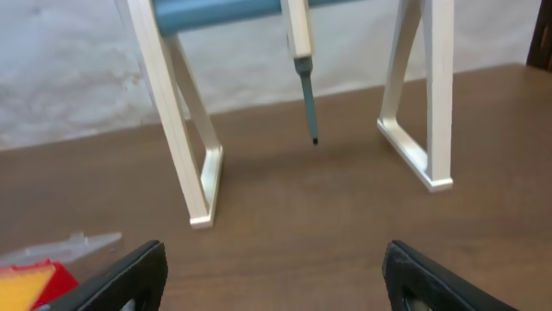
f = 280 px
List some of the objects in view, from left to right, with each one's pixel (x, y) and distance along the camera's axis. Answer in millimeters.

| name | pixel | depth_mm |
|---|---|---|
| red and yellow block | [32, 287] | 231 |
| white wooden stand | [166, 62] | 276 |
| white wooden stand | [433, 168] | 320 |

